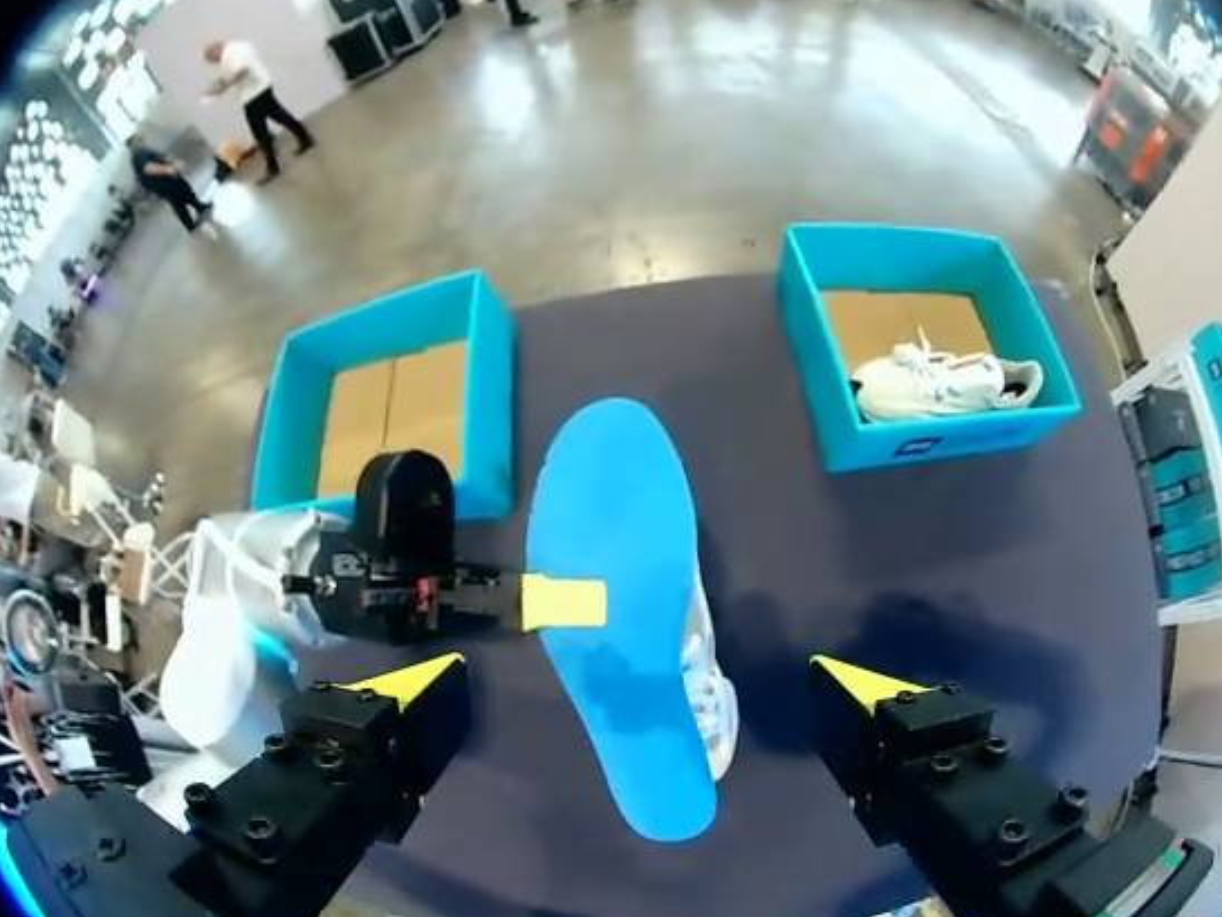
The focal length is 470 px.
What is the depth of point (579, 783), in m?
0.501
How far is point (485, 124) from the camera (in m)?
2.159
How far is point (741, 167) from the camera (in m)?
1.798
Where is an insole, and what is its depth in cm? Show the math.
Position in the image: (613, 593)
Endpoints: (541, 628), (687, 617)
Size in the image = √((687 - 541)² + (628 - 617)²) = 146 px
Physical size ≈ 7.0 cm
Distance = focal length × physical size / size in the image = 470 × 7.0 / 146 = 22.5 cm
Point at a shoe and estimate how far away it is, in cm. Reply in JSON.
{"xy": [714, 711], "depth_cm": 43.5}
